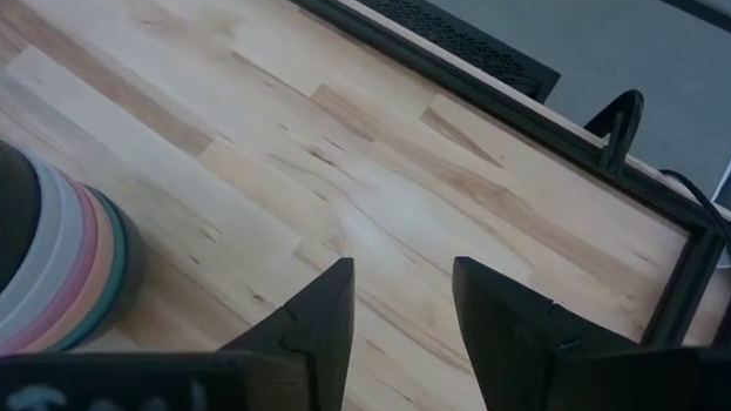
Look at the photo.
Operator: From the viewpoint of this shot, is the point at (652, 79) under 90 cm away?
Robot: no
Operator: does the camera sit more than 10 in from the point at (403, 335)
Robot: yes
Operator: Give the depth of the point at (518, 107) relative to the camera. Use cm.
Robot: 41.3 cm
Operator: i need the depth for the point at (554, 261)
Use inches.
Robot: 15.0 in
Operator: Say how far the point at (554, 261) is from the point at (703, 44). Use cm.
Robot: 172.6 cm
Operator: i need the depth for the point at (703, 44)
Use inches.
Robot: 58.1 in
